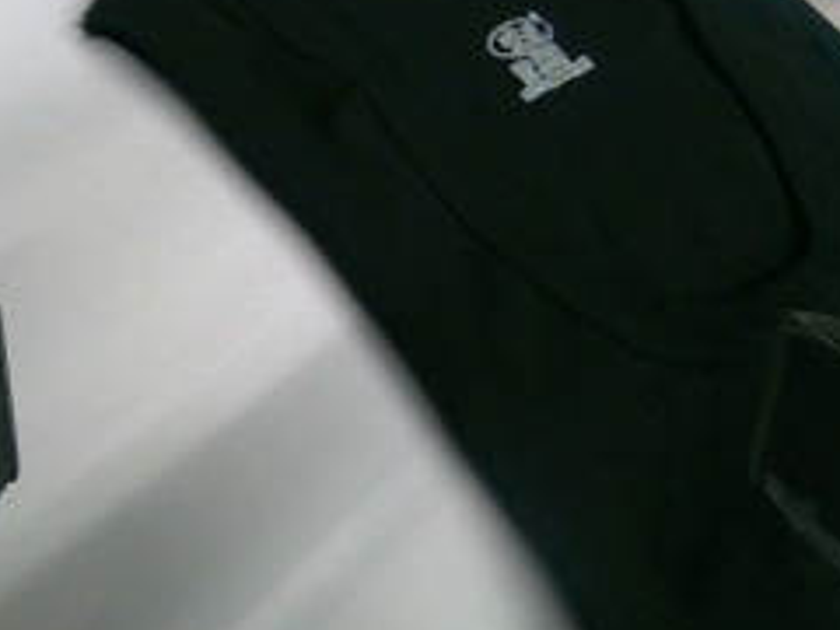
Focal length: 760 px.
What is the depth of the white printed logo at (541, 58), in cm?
20.7
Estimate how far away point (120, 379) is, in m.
0.14
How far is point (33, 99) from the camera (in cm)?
15.6
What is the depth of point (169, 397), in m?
0.14
